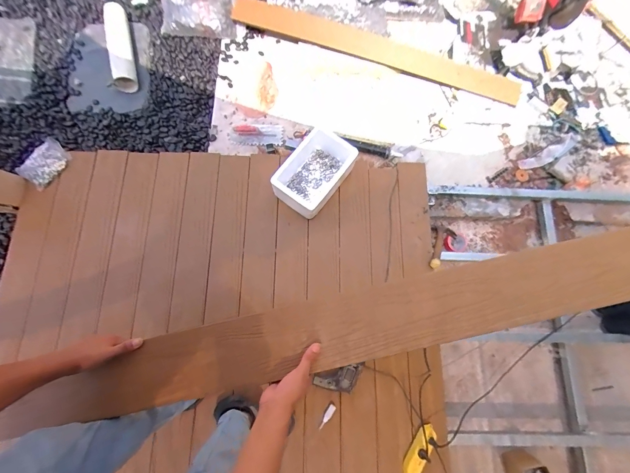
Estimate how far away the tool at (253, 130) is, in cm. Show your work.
Opposite edges: (232, 129), (280, 130)
Actual span across the line of sight ≈ 25.3 cm
Apparent span = √((280 − 232)² + (130 − 129)²) = 48 px
Focal length ≈ 280 px
Depth = focal length × actual span / apparent span = 280 × 25.3 / 48 = 147.6 cm
